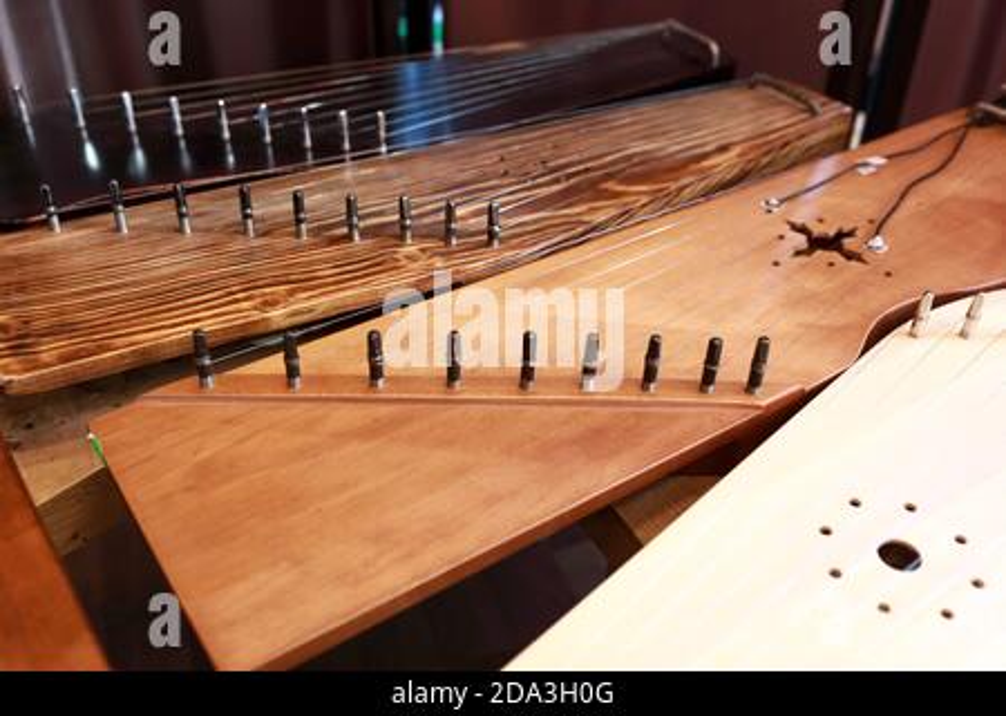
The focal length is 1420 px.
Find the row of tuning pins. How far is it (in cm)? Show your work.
Pixel: (524, 361)
Edge pixels: (197, 361), (765, 365)
Apparent size = sqrt((765 - 197)**2 + (365 - 361)**2) = 568 px
Real size ~ 28.6 cm
Depth = focal length * real size / apparent size = 1420 * 28.6 / 568 = 71.5 cm
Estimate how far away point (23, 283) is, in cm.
77.6
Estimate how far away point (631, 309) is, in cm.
78.2
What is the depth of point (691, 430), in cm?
69.9
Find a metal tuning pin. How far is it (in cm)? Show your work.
Pixel: (202, 359)
Edge pixels: (197, 330), (206, 388)
Apparent size = sqrt((206 - 197)**2 + (388 - 330)**2) = 59 px
Real size ~ 2.9 cm
Depth = focal length * real size / apparent size = 1420 * 2.9 / 59 = 69.8 cm
